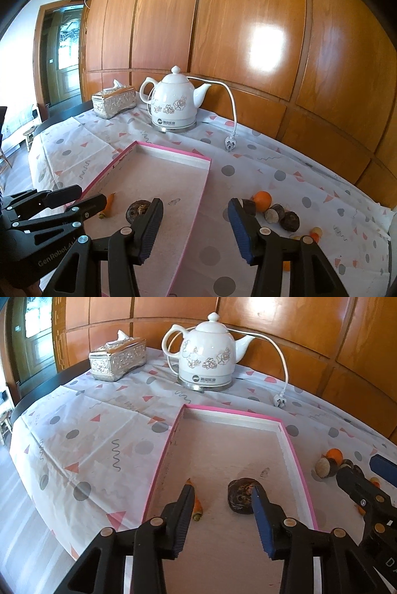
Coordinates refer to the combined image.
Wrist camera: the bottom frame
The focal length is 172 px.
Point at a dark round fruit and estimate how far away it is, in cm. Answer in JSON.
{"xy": [242, 494], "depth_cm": 18.6}
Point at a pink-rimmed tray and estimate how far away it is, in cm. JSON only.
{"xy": [288, 444], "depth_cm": 26.8}
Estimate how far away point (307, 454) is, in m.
0.30
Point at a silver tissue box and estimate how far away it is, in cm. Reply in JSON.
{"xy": [118, 361], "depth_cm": 37.9}
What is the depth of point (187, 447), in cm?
25.6
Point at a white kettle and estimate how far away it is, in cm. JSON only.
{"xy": [207, 355], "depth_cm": 34.9}
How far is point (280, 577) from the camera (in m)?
0.14
